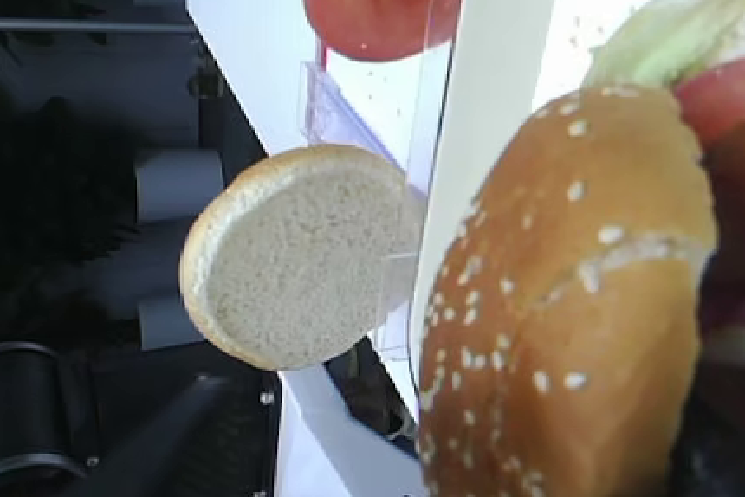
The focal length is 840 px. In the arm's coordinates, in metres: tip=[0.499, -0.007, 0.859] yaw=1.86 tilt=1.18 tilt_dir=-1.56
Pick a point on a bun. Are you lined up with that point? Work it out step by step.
Bun: at (563, 342)
Spot straight below the gripper: (476, 439)
Gap right in the image ≈ 0.018 m
Gap up in the image ≈ 0.019 m
Image right, in the arm's axes = (cos(yaw), sin(yaw)) = (cos(1.86), sin(1.86)) = (-0.285, 0.958)
Image up, in the arm's axes = (-sin(yaw), cos(yaw)) = (-0.958, -0.285)
Move = gap right × image right + gap up × image up = 0.018 × (-0.285, 0.958) + 0.019 × (-0.958, -0.285) = (-0.023, 0.012) m
Goal = tip + move = (0.499, -0.007) + (-0.023, 0.012) = (0.476, 0.005) m
Distance to move = √((-0.023)² + 0.012²) = 0.026 m
Lined up (within 0.02 m)? 0.026 ≥ 0.02, so no
